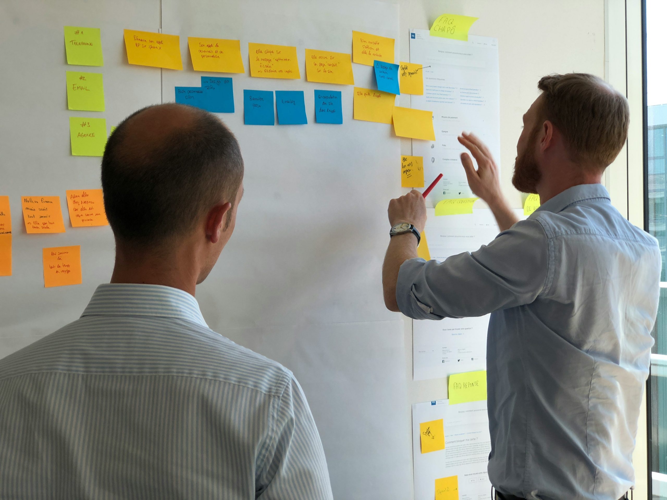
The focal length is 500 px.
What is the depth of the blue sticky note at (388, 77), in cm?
146.3
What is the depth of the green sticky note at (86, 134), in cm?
117.7
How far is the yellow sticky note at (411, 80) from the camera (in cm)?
150.4
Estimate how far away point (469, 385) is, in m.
1.59
